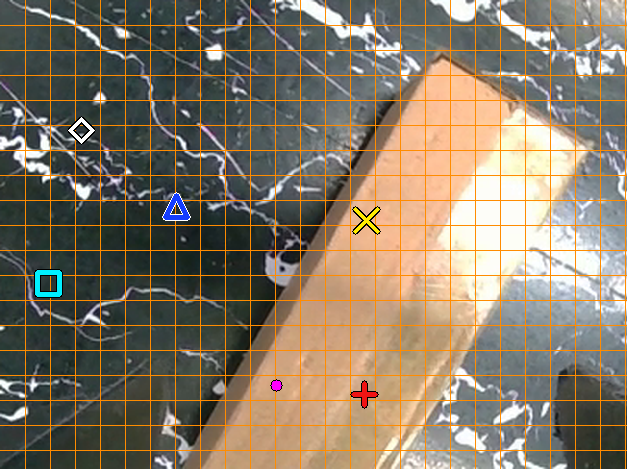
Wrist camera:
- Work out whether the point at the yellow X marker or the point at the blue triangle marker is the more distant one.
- the point at the blue triangle marker
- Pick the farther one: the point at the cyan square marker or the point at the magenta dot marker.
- the point at the cyan square marker
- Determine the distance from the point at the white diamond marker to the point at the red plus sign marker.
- 16.3 centimetres
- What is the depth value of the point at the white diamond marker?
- 28.3 centimetres
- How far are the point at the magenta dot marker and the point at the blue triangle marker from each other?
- 11.3 centimetres
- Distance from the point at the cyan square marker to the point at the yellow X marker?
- 15.4 centimetres
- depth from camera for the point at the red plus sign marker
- 19.5 centimetres
